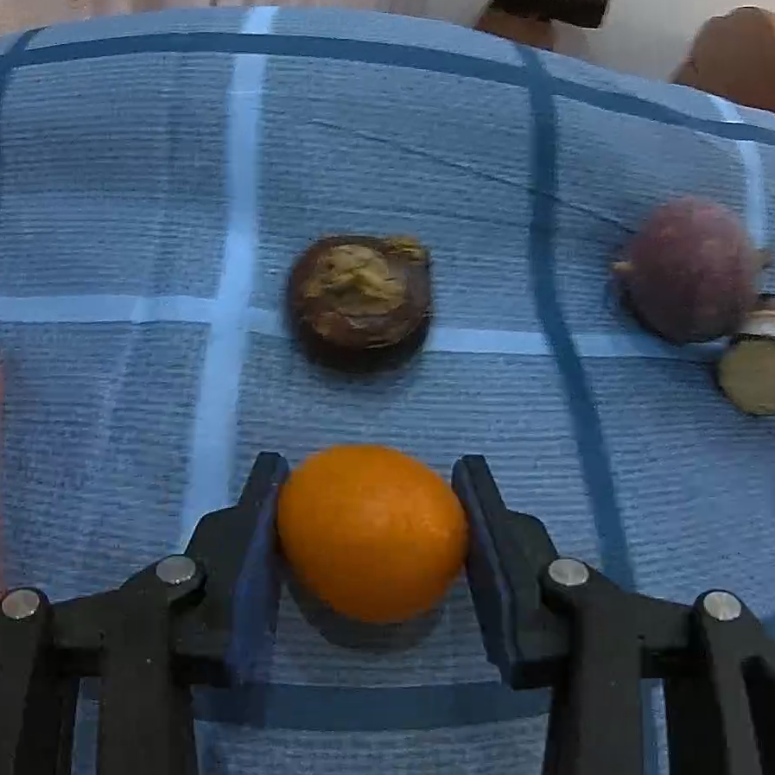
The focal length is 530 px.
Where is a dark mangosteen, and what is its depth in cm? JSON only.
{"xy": [359, 301], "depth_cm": 13.8}
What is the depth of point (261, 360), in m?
0.146
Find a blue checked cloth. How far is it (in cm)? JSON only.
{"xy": [155, 154], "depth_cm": 16.5}
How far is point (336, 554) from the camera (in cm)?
9.1
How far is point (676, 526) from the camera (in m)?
0.126
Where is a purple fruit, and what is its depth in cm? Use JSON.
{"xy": [690, 279], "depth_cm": 14.3}
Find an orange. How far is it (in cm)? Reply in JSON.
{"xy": [372, 538], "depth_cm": 9.0}
